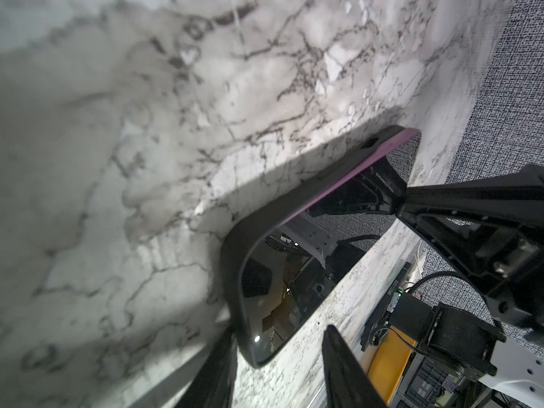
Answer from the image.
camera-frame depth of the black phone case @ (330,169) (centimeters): 10.5
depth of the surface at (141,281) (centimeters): 5.9
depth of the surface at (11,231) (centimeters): 3.9
